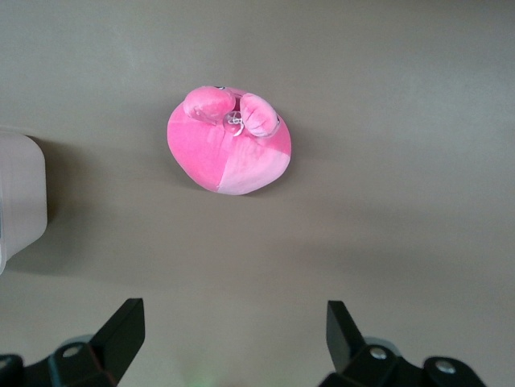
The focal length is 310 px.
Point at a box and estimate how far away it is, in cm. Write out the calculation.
Position in the image: (20, 194)
Opposite edges: (23, 135), (23, 248)
Span in the image = 248 - 135 = 113 px
Actual span ≈ 18.2 cm
Distance from the camera = focal length * actual span / span in the image = 310 * 18.2 / 113 = 49.9 cm
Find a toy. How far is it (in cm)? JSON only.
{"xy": [229, 154], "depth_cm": 38.6}
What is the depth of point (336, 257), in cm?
57.9
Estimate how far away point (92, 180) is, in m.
0.550
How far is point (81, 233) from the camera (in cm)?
57.1
